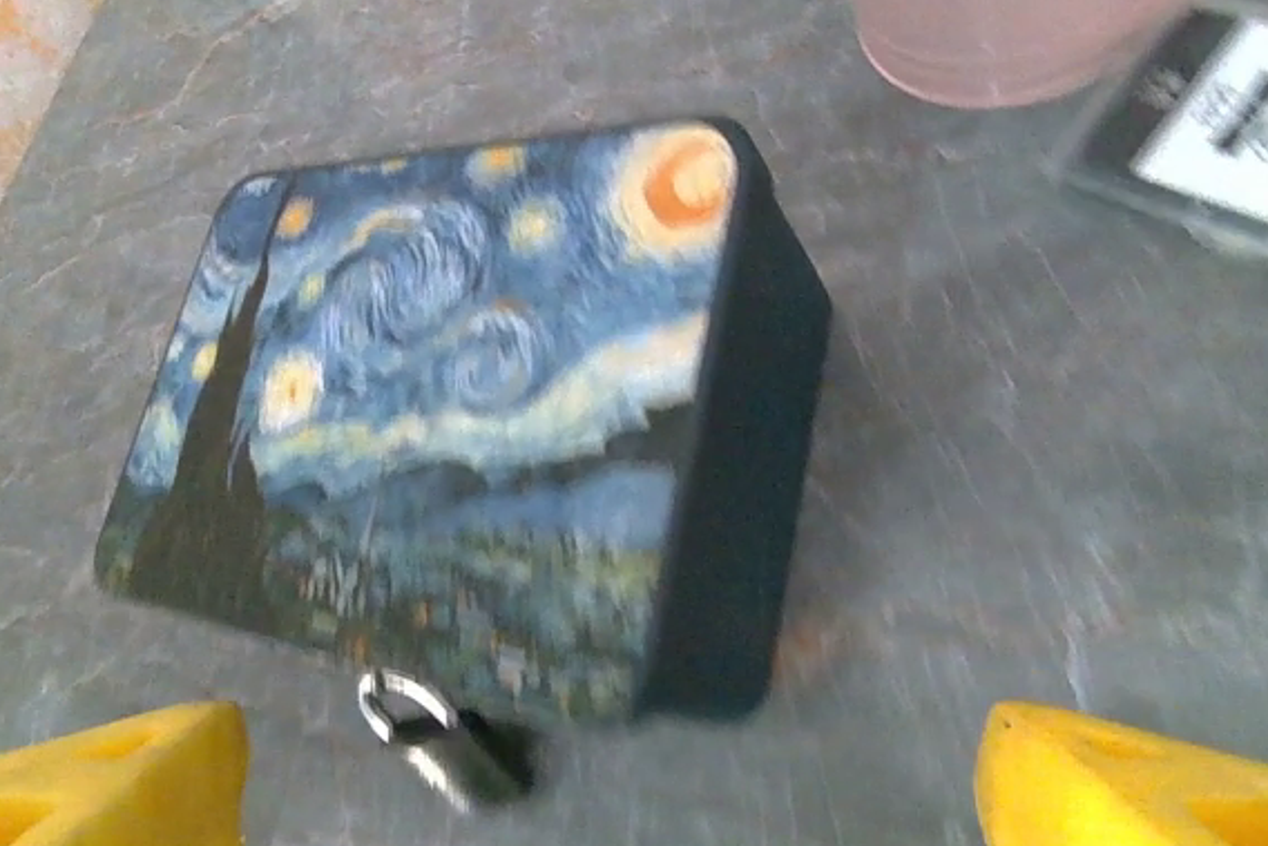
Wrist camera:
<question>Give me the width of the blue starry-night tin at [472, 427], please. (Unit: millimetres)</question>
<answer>Approximately 182 mm.</answer>
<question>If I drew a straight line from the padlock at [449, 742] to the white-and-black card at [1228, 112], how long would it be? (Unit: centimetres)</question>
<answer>That's roughly 23.9 cm.</answer>
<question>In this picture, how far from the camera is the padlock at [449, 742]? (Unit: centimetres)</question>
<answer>It's about 21.9 cm away.</answer>
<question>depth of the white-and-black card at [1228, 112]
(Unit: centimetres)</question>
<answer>Roughly 19.9 cm.</answer>
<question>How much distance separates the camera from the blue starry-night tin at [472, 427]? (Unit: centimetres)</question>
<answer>Approximately 18.8 cm.</answer>
